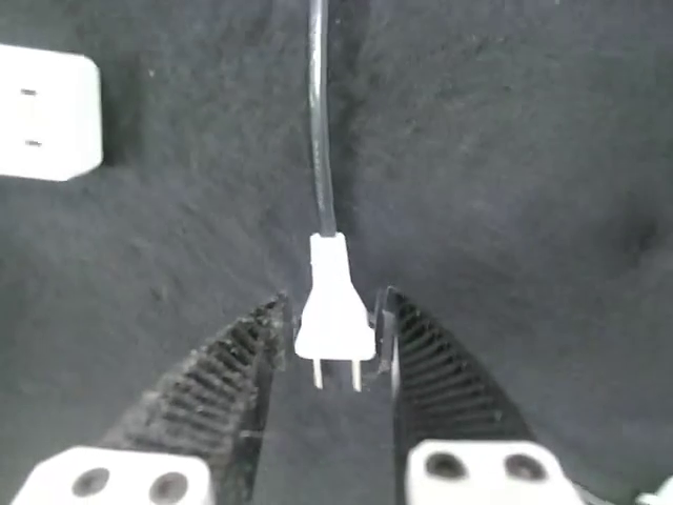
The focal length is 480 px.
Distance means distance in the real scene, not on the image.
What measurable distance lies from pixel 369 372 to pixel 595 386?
0.250ft

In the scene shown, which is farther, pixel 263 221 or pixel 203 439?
pixel 263 221

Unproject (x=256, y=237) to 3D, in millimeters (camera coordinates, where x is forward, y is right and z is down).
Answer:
(142, -22, -3)

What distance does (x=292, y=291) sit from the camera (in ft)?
0.49

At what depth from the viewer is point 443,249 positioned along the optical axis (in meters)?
0.14

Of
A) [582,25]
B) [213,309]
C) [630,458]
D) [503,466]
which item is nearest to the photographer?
[503,466]

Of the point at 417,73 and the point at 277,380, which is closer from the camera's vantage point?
the point at 417,73

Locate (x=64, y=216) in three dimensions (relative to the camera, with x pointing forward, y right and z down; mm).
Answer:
(139, -77, -9)

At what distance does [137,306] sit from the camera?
15.0 centimetres

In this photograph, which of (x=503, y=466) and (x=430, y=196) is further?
(x=430, y=196)

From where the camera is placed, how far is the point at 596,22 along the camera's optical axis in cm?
12.2

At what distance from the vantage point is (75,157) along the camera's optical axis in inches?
4.68

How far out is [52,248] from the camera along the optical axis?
143 millimetres

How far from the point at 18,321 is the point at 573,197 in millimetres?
173

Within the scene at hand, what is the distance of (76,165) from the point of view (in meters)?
0.12

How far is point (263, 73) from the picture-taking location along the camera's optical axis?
12.6cm

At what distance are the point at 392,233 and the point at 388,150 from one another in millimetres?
24

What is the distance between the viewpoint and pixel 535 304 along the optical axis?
0.15 metres

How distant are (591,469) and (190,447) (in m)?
0.16

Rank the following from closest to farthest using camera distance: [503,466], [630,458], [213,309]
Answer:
[503,466] → [213,309] → [630,458]

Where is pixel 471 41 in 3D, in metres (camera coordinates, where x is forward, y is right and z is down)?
(0.123, 0.036, -0.052)

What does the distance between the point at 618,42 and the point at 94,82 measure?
13.5 centimetres

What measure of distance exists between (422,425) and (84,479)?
56mm
